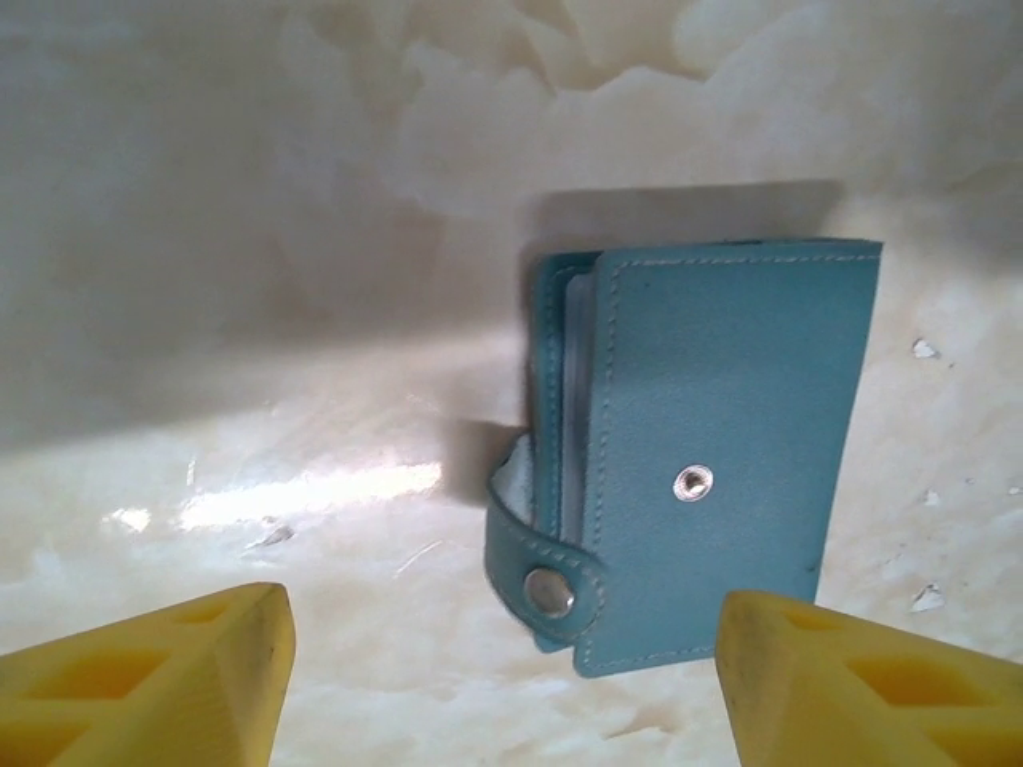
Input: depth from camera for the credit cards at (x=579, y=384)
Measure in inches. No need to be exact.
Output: ~5 inches
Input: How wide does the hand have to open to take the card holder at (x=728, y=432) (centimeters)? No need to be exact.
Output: ~8 centimeters
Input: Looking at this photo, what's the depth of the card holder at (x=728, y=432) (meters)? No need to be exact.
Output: ~0.14 meters
